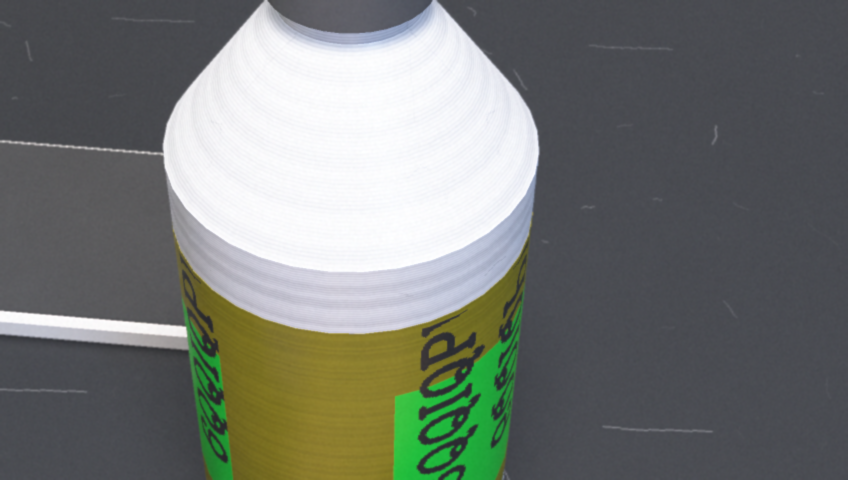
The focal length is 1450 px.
(1) Going by depth from the camera, is the spot at (346, 351) the nearer one relative to the spot at (528, 296)? Answer yes or no.
Solution: yes
(2) Range to the spot at (541, 262)? I need it in centimetres.
Solution: 40.3 centimeters
(3) Is it the case that the spot at (290, 259) is closer to the camera than the spot at (102, 249)? Answer yes or no.
Solution: yes
(4) Which is nearer to the camera, would you say: the spot at (521, 203) or the spot at (462, 14)?
Solution: the spot at (521, 203)
